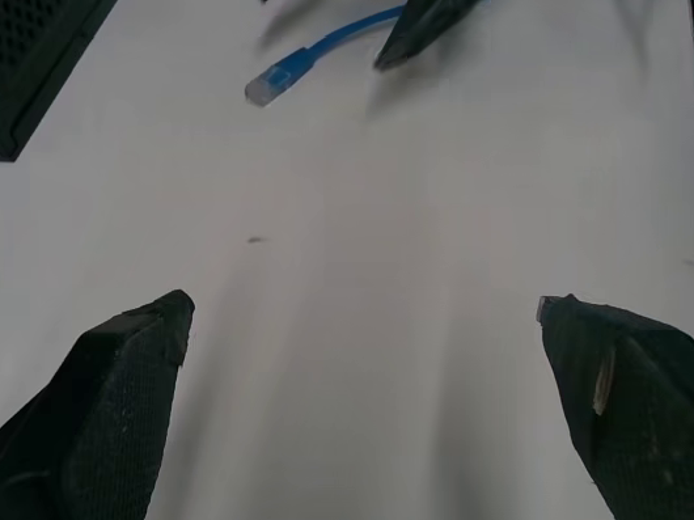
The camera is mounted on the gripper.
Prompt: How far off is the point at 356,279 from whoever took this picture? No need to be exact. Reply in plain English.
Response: Around 190 mm.

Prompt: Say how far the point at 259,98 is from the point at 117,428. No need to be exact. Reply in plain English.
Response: Around 201 mm.

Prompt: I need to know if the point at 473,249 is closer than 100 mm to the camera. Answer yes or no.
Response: No.

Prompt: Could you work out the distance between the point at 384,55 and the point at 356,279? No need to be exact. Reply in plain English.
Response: I get 96 mm.

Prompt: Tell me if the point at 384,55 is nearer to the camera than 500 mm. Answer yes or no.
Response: Yes.

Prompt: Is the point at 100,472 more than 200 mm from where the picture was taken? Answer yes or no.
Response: No.

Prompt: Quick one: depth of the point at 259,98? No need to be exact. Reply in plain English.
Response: Maybe 242 mm.

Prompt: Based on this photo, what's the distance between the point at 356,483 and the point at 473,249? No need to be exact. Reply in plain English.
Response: Estimated: 96 mm.

